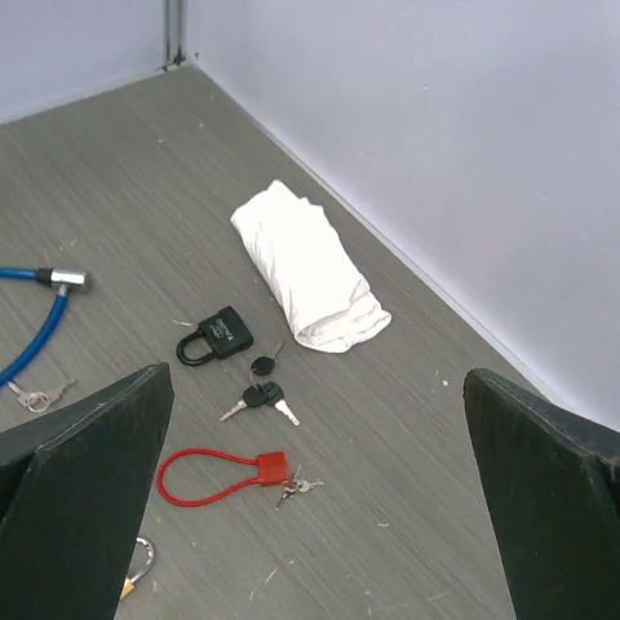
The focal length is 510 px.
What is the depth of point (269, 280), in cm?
68.0
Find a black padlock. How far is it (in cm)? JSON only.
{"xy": [225, 332], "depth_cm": 62.2}
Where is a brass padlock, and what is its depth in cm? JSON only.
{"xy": [151, 554], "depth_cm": 50.5}
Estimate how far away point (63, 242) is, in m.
0.662
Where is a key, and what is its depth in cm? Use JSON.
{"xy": [255, 397], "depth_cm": 60.6}
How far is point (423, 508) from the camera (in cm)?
59.5
